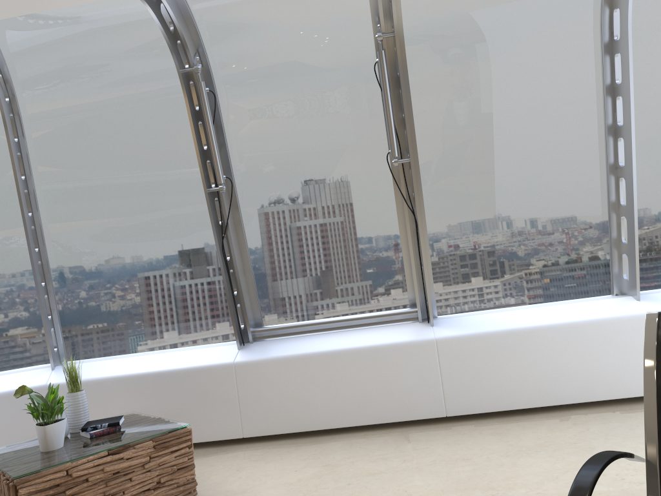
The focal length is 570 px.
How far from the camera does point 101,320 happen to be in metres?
4.96

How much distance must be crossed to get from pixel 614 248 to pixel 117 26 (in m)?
4.08

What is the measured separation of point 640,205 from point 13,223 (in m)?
5.00

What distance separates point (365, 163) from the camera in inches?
176

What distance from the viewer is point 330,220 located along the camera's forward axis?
460 centimetres

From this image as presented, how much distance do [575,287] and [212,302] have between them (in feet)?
9.79

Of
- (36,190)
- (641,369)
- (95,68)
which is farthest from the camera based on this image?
(36,190)

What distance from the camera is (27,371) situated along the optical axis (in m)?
4.80

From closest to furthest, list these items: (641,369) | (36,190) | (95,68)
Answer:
(641,369) < (95,68) < (36,190)

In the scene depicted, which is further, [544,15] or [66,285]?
[66,285]

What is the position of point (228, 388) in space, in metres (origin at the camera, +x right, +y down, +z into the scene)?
(-0.78, 1.07, 4.38)

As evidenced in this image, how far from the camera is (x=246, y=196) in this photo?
4.60 meters

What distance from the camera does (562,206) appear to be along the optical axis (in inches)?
175

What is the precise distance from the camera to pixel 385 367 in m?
4.26

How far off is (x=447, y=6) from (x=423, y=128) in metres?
0.87

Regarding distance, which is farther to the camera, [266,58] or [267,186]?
[267,186]

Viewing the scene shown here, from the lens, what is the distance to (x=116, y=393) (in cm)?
448

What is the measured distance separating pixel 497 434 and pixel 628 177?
2062mm

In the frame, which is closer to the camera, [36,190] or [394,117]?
[394,117]

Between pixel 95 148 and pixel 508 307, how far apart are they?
3.58 metres

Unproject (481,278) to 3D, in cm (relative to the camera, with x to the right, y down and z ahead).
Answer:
(122, 24, 463)

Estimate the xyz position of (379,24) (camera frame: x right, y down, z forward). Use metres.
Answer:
(0.34, -1.58, 4.03)

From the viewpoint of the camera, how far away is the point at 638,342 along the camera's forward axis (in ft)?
13.3
